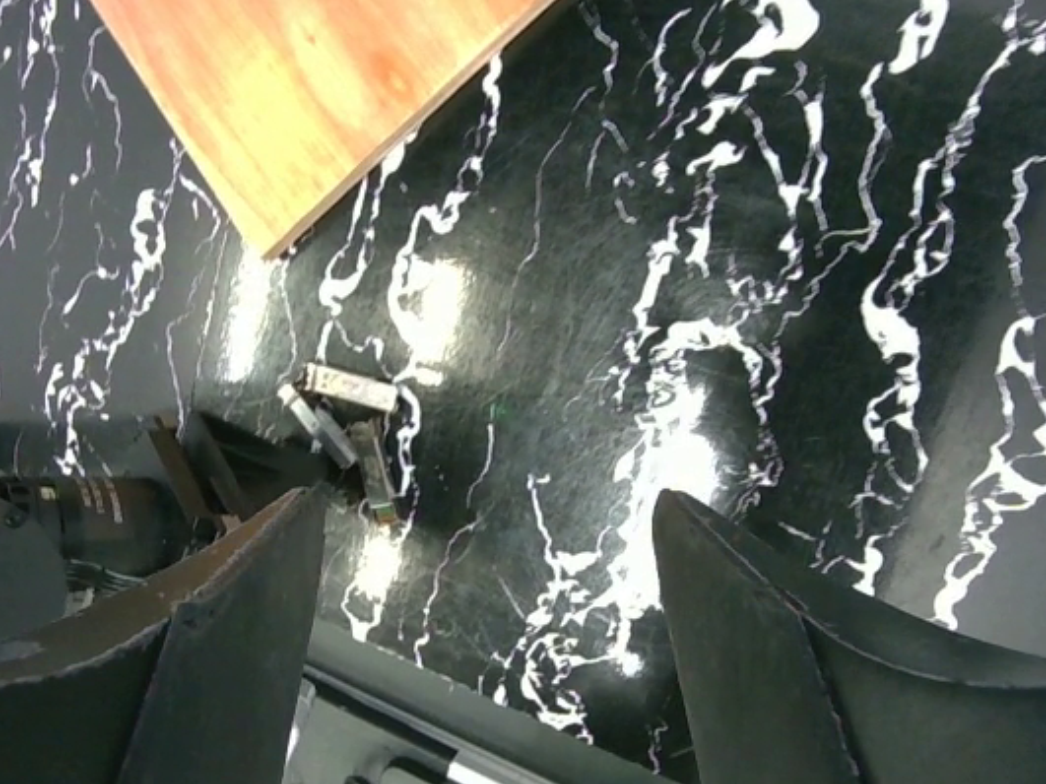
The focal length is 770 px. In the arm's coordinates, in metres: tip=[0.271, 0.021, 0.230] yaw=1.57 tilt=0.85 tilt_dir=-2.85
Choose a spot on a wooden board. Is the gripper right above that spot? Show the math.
Wooden board: at (294, 48)
Where the gripper would land: (644, 414)
Offset right in the picture: about -0.171 m
Offset up in the picture: about 0.183 m
Picture right, in the arm's axes = (cos(yaw), sin(yaw)) = (cos(1.57), sin(1.57)) = (0.001, 1.000)
Picture up, in the arm's axes = (-sin(yaw), cos(yaw)) = (-1.000, 0.001)
Move = offset right * picture right + offset up * picture up = -0.171 * (0.001, 1.000) + 0.183 * (-1.000, 0.001) = (-0.183, -0.171) m
Target = tip + move = (0.271, 0.021) + (-0.183, -0.171) = (0.088, -0.150) m
Distance to move = sqrt((-0.183)^2 + (-0.171)^2) = 0.250 m
Lined up (within 0.02 m)? 0.250 >= 0.02, so no
